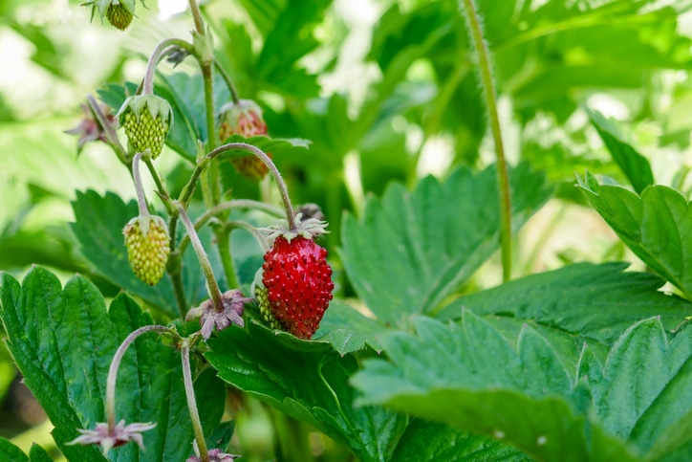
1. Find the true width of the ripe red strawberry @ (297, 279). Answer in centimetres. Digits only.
1.1
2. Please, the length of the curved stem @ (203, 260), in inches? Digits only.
0.7
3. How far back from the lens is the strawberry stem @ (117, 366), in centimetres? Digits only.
15.6
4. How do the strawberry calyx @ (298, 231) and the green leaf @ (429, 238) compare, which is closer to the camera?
strawberry calyx
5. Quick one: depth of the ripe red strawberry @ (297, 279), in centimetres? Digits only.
17.1
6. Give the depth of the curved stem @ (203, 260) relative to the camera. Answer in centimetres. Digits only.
16.8
